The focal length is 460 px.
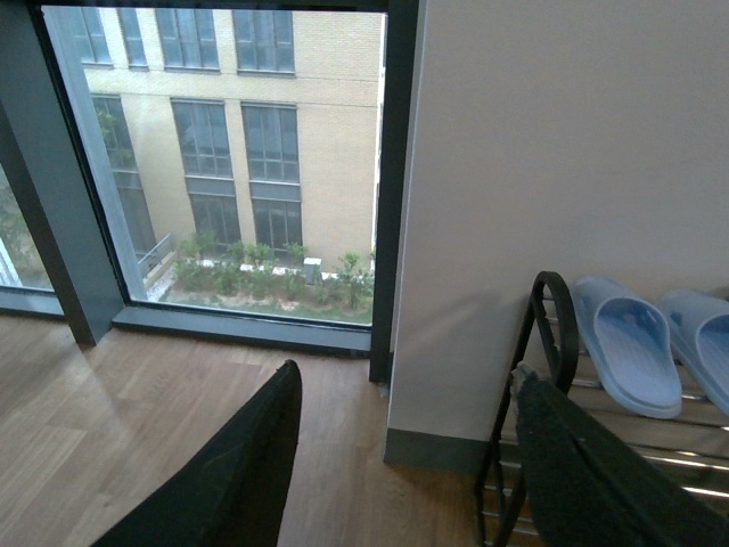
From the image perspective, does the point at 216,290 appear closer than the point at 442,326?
No

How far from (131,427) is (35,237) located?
495mm

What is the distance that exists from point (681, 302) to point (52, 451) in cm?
114.9

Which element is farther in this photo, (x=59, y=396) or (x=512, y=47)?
(x=59, y=396)

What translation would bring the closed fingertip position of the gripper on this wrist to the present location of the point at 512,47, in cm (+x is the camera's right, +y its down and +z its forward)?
(15.1, -27.3, 38.7)

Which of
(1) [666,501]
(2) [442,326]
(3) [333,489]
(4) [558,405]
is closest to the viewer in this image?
(1) [666,501]

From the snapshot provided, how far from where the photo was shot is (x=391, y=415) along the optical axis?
0.853 metres

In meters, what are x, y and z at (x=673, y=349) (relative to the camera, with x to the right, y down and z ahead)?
(0.368, 0.082, 0.534)

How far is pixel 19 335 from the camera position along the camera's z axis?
1.239 metres

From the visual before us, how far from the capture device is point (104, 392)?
1.066 m

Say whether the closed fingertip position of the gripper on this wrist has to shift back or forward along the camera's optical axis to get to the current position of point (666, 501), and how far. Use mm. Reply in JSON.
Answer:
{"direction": "back", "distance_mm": 40}

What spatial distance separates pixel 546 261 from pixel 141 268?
1072 millimetres

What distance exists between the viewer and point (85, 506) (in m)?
0.836

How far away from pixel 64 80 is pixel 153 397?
28.33 inches

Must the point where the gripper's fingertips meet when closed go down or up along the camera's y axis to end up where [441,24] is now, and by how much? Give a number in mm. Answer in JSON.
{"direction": "up", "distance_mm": 296}

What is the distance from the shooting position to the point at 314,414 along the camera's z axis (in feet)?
3.419

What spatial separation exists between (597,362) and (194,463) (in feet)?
1.731

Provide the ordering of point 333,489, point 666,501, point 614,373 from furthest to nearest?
point 333,489, point 614,373, point 666,501

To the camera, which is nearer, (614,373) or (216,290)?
(614,373)

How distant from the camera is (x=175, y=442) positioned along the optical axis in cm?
95.4

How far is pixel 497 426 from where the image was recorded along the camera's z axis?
0.770 metres

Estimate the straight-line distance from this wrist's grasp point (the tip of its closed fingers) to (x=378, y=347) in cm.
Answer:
93.7

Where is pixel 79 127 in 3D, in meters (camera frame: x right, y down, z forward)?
(-0.640, -0.343, 1.011)

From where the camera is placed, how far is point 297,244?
1.111 m

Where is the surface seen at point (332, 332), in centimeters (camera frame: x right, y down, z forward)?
(-8.7, 14.2, 123.6)

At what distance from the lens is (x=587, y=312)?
55.1cm

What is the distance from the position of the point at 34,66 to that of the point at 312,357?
883mm
